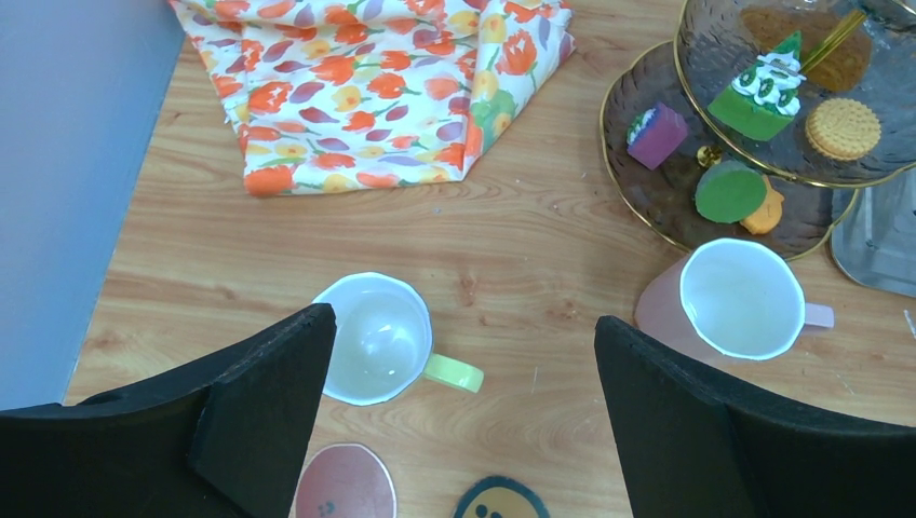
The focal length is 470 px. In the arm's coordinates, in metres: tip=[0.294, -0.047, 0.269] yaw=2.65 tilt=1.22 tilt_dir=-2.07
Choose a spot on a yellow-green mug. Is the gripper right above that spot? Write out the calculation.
Yellow-green mug: pixel (382, 355)
Spot straight below the gripper: (459, 375)
Offset right in the picture ≈ -0.064 m
Offset up in the picture ≈ 0.025 m
Picture right, in the arm's axes = (cos(yaw), sin(yaw)) = (cos(2.65), sin(2.65)) = (-0.882, 0.472)
Picture up, in the arm's axes = (-sin(yaw), cos(yaw)) = (-0.472, -0.882)
Move = offset right × picture right + offset up × picture up = -0.064 × (-0.882, 0.472) + 0.025 × (-0.472, -0.882) = (0.045, -0.052) m
New position = tip + move = (0.294, -0.047) + (0.045, -0.052) = (0.339, -0.099) m
Distance to move = √(0.045² + (-0.052)²) = 0.069 m
Lined up (within 0.02 m)? 0.069 ≥ 0.02, so no
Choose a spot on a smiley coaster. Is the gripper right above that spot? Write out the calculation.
Smiley coaster: pixel (497, 499)
Spot straight below the gripper: (459, 375)
Offset right in the picture ≈ 0.034 m
Offset up in the picture ≈ -0.084 m
Picture right, in the arm's axes = (cos(yaw), sin(yaw)) = (cos(2.65), sin(2.65)) = (-0.882, 0.472)
Picture up, in the arm's axes = (-sin(yaw), cos(yaw)) = (-0.472, -0.882)
Move = offset right × picture right + offset up × picture up = 0.034 × (-0.882, 0.472) + (-0.084) × (-0.472, -0.882) = (0.010, 0.090) m
New position = tip + move = (0.294, -0.047) + (0.010, 0.090) = (0.304, 0.043) m
Distance to move = √(0.010² + 0.090²) = 0.091 m
Lined up (within 0.02 m)? 0.091 ≥ 0.02, so no
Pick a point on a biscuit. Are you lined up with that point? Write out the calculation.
Biscuit: pixel (840, 124)
Spot straight below the gripper: (459, 375)
Offset right in the picture ≈ 0.267 m
Offset up in the picture ≈ 0.178 m
Picture right, in the arm's axes = (cos(yaw), sin(yaw)) = (cos(2.65), sin(2.65)) = (-0.882, 0.472)
Picture up, in the arm's axes = (-sin(yaw), cos(yaw)) = (-0.472, -0.882)
Move = offset right × picture right + offset up × picture up = 0.267 × (-0.882, 0.472) + 0.178 × (-0.472, -0.882) = (-0.320, -0.031) m
New position = tip + move = (0.294, -0.047) + (-0.320, -0.031) = (-0.026, -0.078) m
Distance to move = √((-0.320)² + (-0.031)²) = 0.321 m
Lined up (within 0.02 m)? 0.321 ≥ 0.02, so no
